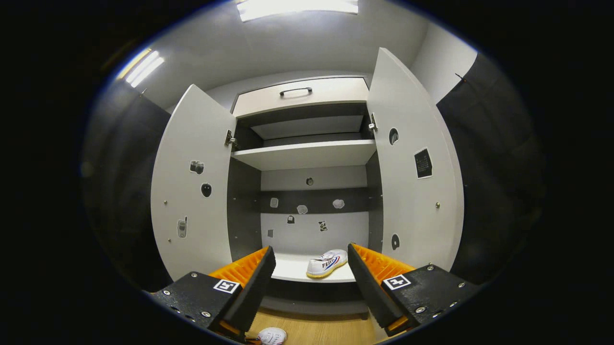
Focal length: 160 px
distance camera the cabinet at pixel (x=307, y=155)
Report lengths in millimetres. 572 millimetres
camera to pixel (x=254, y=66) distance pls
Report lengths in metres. 1.626 metres
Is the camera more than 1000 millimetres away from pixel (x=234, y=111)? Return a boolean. False
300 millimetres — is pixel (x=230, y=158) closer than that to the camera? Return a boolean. False
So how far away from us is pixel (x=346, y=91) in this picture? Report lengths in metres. 0.489 metres
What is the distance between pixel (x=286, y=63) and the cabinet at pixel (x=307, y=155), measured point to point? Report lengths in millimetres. 2078 millimetres
